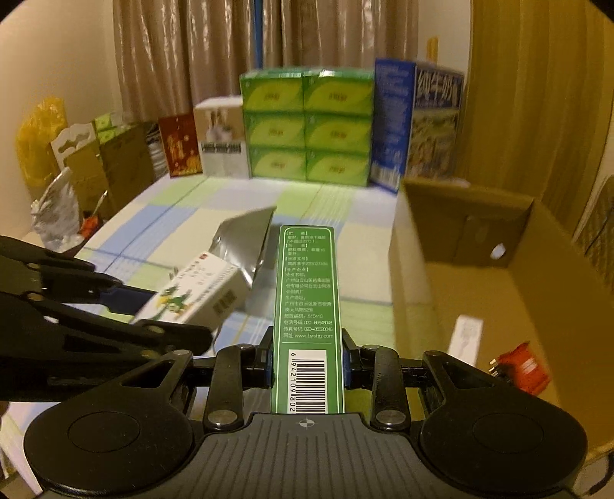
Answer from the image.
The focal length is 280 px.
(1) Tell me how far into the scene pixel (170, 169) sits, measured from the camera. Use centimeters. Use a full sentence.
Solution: The range from the camera to pixel (170, 169) is 65.7 centimeters.
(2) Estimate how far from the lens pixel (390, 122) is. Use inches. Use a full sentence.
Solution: Looking through the camera, pixel (390, 122) is about 19.2 inches away.
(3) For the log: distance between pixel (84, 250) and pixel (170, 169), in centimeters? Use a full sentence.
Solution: The estimated distance from pixel (170, 169) to pixel (84, 250) is 31.2 centimeters.
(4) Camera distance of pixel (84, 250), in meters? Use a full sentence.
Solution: From where the picture was taken, pixel (84, 250) is about 0.456 meters away.
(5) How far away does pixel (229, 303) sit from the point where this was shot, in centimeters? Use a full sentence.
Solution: In camera coordinates, pixel (229, 303) has a depth of 17.8 centimeters.
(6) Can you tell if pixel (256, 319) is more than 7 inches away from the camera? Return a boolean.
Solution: True
